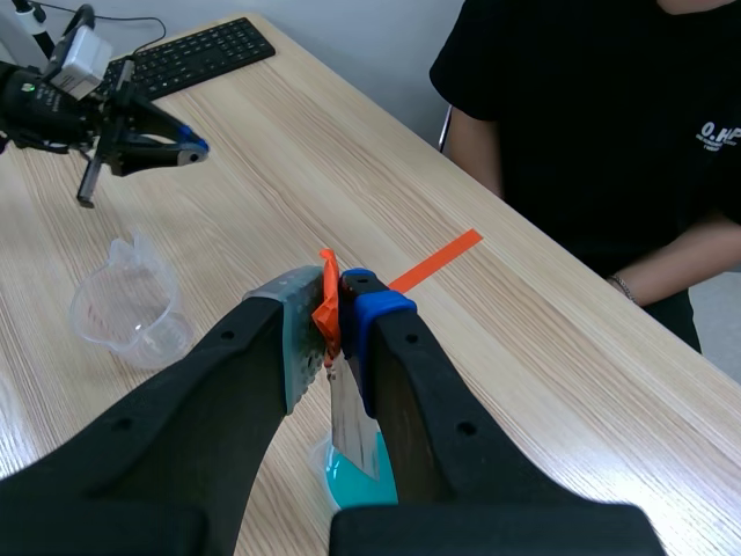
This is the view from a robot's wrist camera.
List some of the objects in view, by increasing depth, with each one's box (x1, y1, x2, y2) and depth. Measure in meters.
- clear plastic cup: [69, 234, 193, 370]; 0.499 m
- orange strip: [388, 229, 483, 293]; 0.523 m
- black keyboard: [97, 17, 276, 100]; 0.734 m

